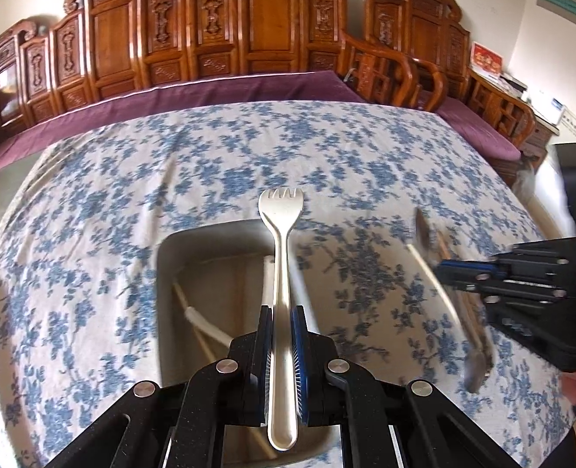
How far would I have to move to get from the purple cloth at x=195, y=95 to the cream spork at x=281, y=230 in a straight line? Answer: 91.5 centimeters
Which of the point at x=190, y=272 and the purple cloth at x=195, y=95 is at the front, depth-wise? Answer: the point at x=190, y=272
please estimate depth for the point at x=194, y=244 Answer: 25.5 centimeters
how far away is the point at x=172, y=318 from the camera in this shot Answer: 22.4 centimeters
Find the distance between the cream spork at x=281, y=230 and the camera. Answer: 15.1 centimeters
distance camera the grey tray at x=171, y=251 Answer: 24.1 centimeters
